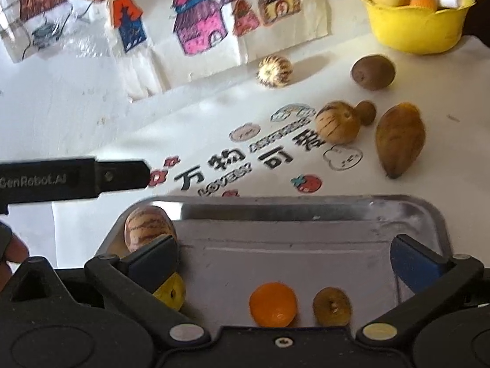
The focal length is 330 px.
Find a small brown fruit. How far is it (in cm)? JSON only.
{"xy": [374, 72], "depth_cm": 42.7}
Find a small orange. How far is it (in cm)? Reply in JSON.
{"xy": [271, 302], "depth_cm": 20.5}
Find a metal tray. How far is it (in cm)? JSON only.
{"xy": [310, 245], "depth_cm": 27.3}
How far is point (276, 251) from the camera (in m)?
0.273
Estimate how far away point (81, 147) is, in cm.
43.3
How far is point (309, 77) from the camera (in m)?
0.510
